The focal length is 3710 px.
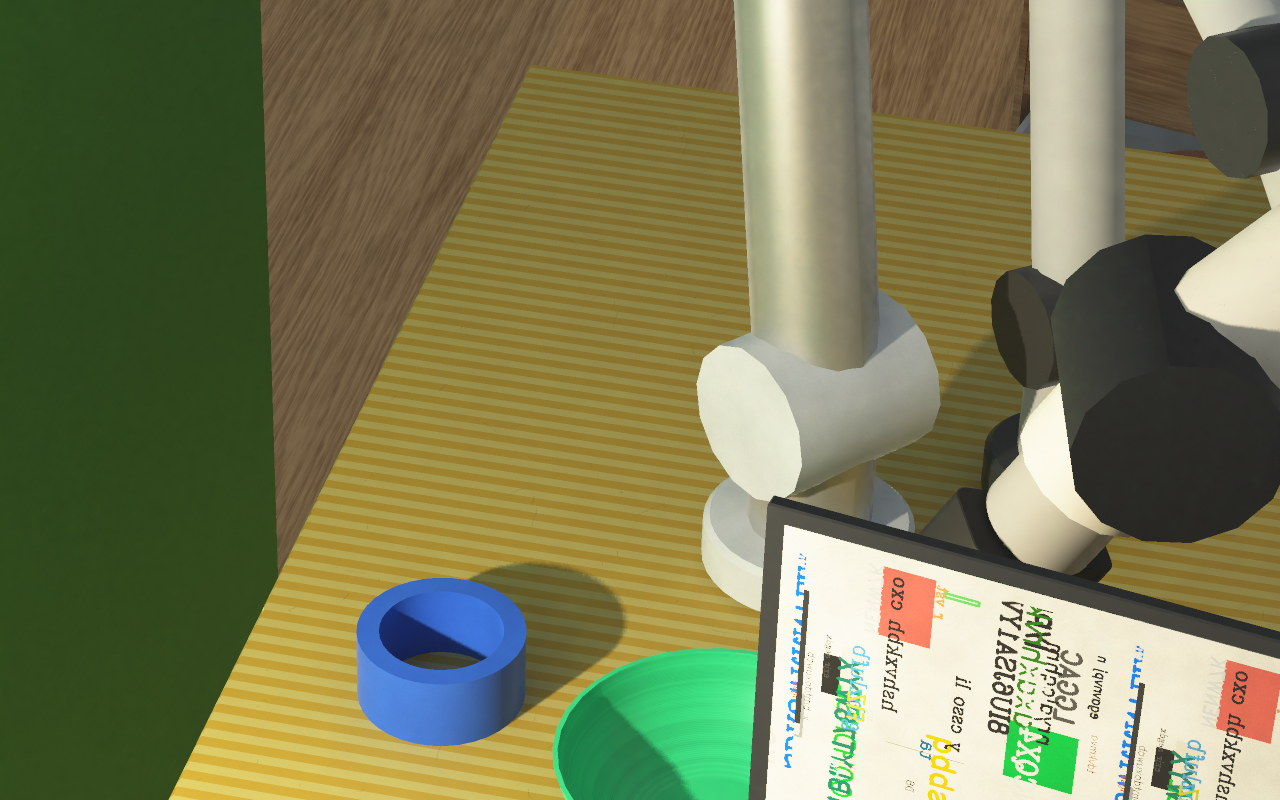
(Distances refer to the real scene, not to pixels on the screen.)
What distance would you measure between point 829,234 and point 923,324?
0.409 m

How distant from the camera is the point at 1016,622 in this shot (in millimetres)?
1670

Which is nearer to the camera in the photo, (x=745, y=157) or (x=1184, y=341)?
(x=1184, y=341)

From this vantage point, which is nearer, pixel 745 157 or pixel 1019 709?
pixel 1019 709

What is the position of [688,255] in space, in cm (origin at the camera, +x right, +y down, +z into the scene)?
(3.5, -10.5, 269.0)

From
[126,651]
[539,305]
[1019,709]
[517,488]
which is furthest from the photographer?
[126,651]

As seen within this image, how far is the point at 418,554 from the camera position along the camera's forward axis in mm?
2391

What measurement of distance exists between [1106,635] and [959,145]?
121.2 centimetres

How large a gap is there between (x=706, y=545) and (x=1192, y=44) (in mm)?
1646

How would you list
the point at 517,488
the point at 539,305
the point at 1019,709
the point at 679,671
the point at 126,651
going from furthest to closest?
the point at 126,651 → the point at 539,305 → the point at 517,488 → the point at 679,671 → the point at 1019,709

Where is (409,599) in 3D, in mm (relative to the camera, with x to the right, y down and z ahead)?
(-141, 122, 2278)

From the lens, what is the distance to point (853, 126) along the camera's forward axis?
7.235ft

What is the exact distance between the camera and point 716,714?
2.234 meters

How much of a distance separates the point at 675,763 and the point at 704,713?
0.036m

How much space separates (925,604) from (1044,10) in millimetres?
692

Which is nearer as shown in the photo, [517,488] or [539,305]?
[517,488]

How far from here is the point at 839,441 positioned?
2.276 m

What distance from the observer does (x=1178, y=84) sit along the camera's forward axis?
389.1cm

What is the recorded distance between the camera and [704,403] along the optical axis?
2.329 metres

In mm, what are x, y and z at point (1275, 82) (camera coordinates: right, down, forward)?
(333, -166, 1944)

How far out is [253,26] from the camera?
2.934m

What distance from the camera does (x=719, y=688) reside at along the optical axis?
2235 millimetres

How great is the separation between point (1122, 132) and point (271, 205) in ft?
6.124
